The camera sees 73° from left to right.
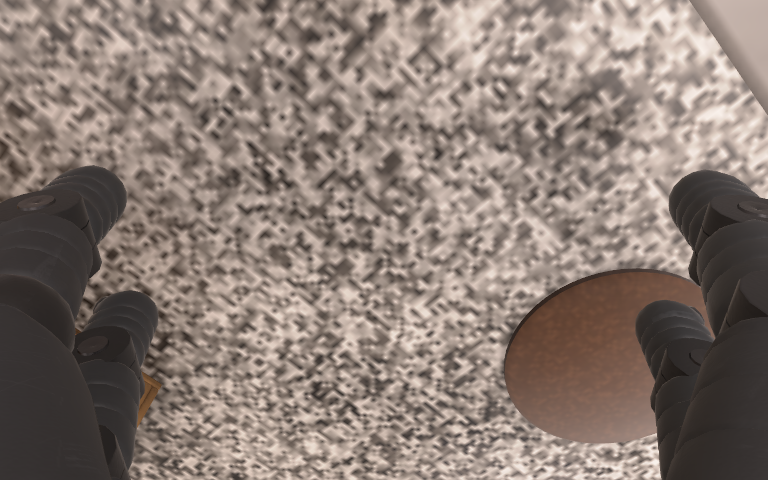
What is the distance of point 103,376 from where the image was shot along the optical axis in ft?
0.369

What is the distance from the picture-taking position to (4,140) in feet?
0.519

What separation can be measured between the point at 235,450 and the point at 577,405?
0.461 ft

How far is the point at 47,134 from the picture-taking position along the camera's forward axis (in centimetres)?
15.7

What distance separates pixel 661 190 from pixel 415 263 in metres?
0.079

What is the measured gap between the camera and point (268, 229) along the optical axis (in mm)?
169

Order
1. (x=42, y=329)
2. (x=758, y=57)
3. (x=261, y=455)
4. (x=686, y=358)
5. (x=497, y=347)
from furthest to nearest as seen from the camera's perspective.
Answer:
(x=261, y=455) > (x=497, y=347) > (x=758, y=57) > (x=686, y=358) > (x=42, y=329)

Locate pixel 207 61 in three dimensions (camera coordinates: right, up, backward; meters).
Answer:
(-0.050, 0.050, -0.145)

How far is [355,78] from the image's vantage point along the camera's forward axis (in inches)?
5.74

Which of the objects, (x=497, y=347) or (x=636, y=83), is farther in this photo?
(x=497, y=347)

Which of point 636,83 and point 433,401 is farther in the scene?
point 433,401

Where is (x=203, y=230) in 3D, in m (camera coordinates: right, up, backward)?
(-0.059, 0.003, -0.170)

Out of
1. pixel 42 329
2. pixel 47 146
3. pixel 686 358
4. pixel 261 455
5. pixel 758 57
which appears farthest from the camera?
pixel 261 455

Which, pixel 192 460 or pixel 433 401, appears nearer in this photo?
pixel 433 401

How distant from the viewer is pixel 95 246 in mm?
111

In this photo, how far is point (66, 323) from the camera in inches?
3.15

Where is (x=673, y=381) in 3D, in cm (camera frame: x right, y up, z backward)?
(6.4, -3.1, -11.4)

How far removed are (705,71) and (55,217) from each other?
0.533 ft

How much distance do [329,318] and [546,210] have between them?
0.272ft

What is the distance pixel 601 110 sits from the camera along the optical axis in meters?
0.148

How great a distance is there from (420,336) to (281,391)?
6.1 centimetres

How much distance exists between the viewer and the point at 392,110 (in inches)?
5.89

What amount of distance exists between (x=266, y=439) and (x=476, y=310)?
10.6cm
